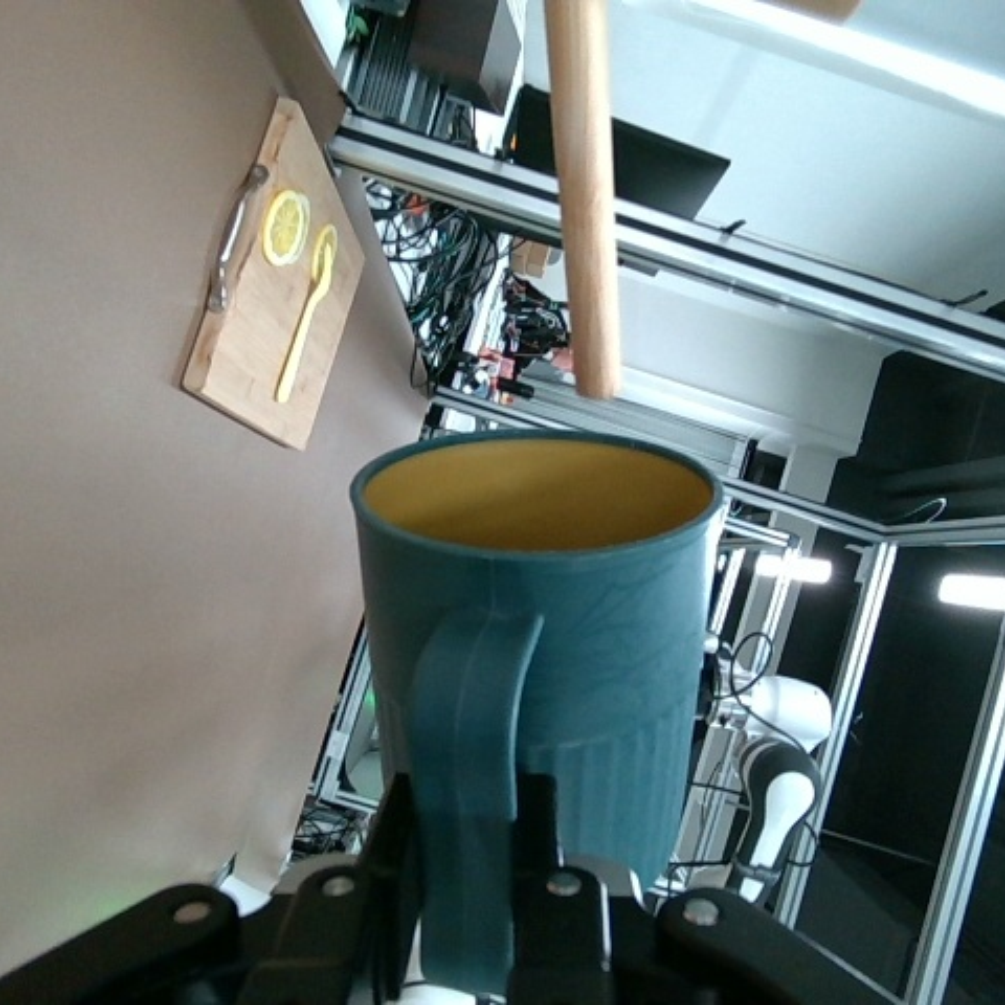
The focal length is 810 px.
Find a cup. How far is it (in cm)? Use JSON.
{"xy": [539, 564], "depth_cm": 14.1}
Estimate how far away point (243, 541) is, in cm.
87.6
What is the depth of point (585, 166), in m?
0.15
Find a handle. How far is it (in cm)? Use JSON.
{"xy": [581, 51], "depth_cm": 13.6}
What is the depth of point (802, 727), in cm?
121.8
